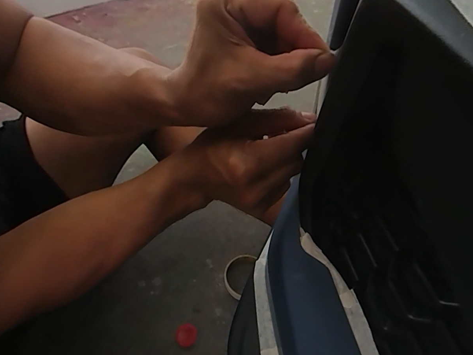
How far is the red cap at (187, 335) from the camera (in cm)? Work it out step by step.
Endpoints: (186, 323), (186, 348)
True span ≈ 4.1 cm
Apparent span = 348 - 323 = 25 px
Focal length ≈ 290 px
Distance from the camera = focal length × true span / apparent span = 290 × 4.1 / 25 = 47.6 cm
